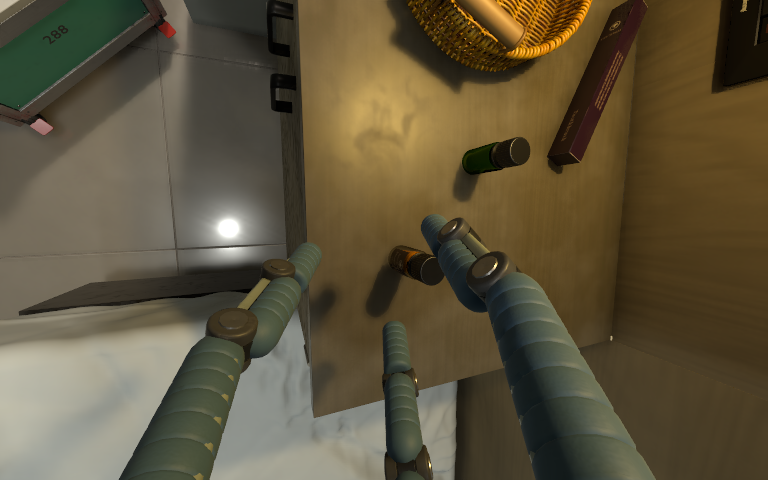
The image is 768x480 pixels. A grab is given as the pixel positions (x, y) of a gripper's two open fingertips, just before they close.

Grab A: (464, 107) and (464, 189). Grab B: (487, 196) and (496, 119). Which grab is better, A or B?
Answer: B

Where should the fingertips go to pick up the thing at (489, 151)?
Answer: [[488, 131], [495, 182]]

